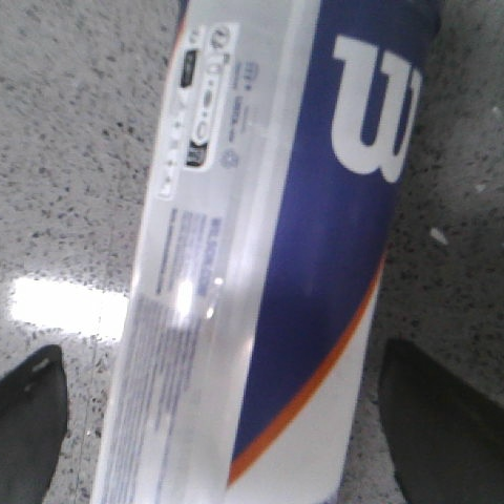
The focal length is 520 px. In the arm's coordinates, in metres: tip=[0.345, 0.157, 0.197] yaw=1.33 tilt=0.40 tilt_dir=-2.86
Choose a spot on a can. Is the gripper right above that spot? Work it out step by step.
Can: pixel (291, 95)
Spot straight below the gripper: (236, 381)
Gap right in the image: about 0.014 m
Gap up in the image: about 0.064 m
Image right, in the arm's axes = (cos(yaw), sin(yaw)) = (cos(1.33), sin(1.33)) = (0.238, 0.971)
Image up, in the arm's axes = (-sin(yaw), cos(yaw)) = (-0.971, 0.238)
Move = gap right * image right + gap up * image up = 0.014 * (0.238, 0.971) + 0.064 * (-0.971, 0.238) = (-0.059, 0.029) m
Goal = tip + move = (0.345, 0.157) + (-0.059, 0.029) = (0.286, 0.186) m
Distance to move = sqrt((-0.059)^2 + 0.029^2) = 0.066 m
Lined up (within 0.02 m)? 0.066 >= 0.02, so no
